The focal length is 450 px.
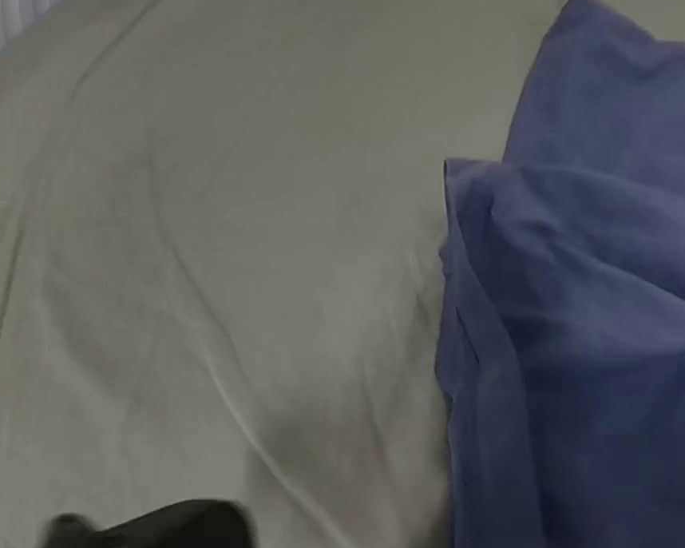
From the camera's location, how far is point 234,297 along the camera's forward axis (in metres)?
0.17

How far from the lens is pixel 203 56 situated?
301 millimetres

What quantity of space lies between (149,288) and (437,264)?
0.12 metres

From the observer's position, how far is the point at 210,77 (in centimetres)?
27.6

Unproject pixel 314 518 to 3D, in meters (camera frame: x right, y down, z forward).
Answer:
(-0.012, 0.066, 0.117)

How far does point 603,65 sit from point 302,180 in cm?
15.7

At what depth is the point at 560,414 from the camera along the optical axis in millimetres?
111

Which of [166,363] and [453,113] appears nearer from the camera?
[166,363]

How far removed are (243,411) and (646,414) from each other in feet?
0.40

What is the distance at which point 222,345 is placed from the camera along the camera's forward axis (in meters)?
0.16

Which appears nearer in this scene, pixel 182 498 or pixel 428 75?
pixel 182 498

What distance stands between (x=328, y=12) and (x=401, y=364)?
0.863 ft

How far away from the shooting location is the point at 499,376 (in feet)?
0.38

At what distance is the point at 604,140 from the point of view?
0.16 metres

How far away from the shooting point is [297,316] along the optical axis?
0.15 m

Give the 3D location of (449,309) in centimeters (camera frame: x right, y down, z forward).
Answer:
(3.3, 1.1, 13.8)

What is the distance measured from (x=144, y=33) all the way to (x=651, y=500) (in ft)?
1.61

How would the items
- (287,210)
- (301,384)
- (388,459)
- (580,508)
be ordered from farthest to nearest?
(287,210) > (301,384) > (388,459) > (580,508)

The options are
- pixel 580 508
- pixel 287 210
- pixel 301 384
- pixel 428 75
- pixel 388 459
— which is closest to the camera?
pixel 580 508

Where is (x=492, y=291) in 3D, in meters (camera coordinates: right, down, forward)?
(0.047, 0.005, 0.137)

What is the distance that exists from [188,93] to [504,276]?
0.763 feet

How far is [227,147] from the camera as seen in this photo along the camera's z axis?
0.22 metres

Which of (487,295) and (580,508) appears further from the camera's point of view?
(487,295)
